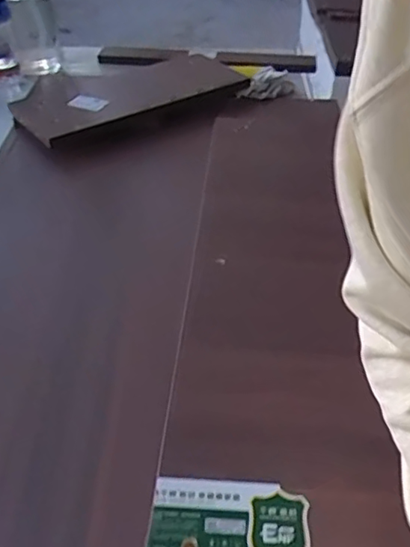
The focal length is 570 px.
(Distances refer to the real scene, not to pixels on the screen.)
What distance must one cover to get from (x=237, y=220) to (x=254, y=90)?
0.457m

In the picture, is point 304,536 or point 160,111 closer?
point 304,536

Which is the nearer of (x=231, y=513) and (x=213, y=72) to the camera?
(x=231, y=513)

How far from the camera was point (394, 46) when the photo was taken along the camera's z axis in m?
0.218

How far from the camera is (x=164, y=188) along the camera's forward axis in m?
1.094

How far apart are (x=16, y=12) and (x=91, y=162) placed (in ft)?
1.355

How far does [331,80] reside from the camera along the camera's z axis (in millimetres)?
2519

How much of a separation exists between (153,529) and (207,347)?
0.662 feet

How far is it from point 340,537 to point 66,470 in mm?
236

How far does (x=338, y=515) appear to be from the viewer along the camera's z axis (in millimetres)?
447

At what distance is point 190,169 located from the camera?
110.8cm

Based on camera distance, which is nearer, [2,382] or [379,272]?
[379,272]

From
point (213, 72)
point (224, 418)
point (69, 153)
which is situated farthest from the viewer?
point (213, 72)

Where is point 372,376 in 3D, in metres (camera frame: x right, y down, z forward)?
(0.114, 0.070, 0.385)

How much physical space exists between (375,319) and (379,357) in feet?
0.104

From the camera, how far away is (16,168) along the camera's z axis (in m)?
0.961

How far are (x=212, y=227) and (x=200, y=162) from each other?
1.264ft

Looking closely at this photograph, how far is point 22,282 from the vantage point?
794 millimetres

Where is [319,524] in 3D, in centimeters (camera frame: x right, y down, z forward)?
(9.1, 19.9, 44.4)

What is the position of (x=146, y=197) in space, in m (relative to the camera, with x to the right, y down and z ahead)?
(-0.108, -0.140, 1.062)

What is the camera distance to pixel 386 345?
36.6cm

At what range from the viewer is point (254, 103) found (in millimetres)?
1103

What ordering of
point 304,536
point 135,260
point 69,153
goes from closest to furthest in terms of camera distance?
point 304,536 < point 69,153 < point 135,260
